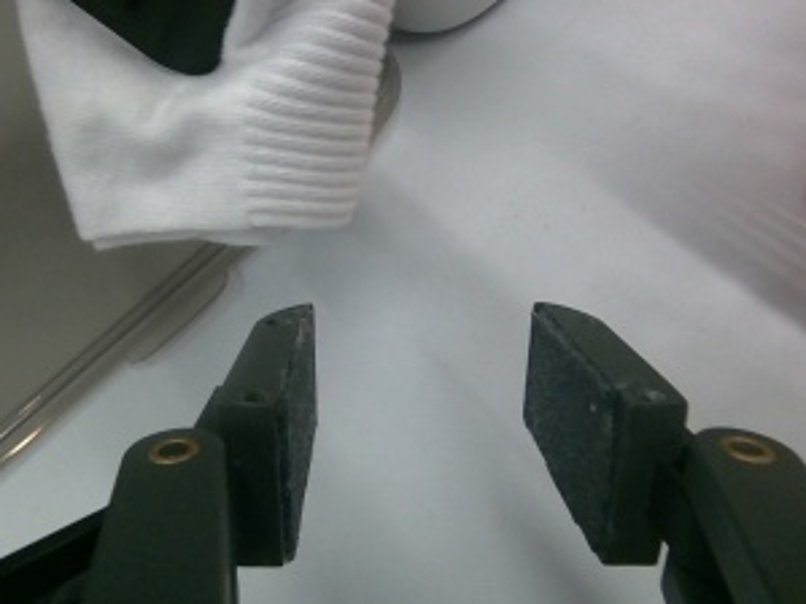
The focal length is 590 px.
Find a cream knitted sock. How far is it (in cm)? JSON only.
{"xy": [219, 155], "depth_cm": 12.6}
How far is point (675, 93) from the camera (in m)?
0.175
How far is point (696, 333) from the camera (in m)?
0.145
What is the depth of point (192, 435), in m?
0.072
